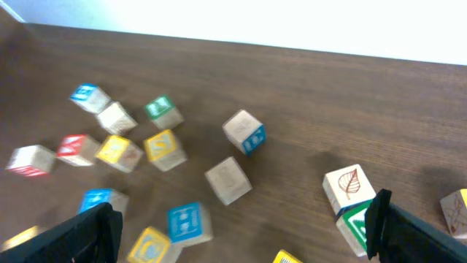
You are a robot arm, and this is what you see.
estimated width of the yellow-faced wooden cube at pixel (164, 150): 3.6 cm.
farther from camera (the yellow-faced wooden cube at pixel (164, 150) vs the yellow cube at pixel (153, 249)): The yellow-faced wooden cube.
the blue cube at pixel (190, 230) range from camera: 20.2 cm.
